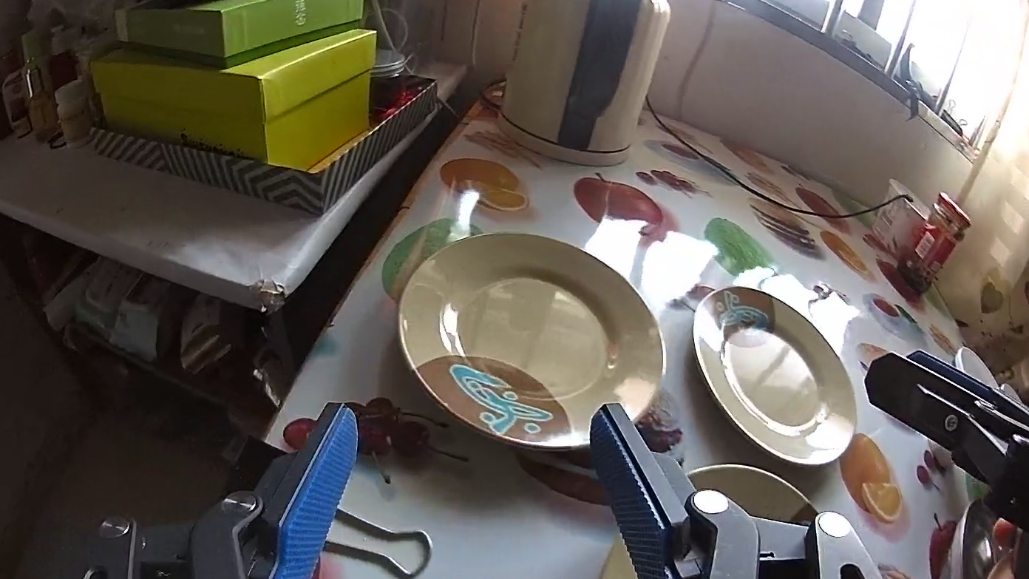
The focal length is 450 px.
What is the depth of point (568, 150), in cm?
40.3
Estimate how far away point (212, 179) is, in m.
0.319
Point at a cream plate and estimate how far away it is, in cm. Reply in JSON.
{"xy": [519, 331], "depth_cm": 24.8}
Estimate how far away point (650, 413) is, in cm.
22.9
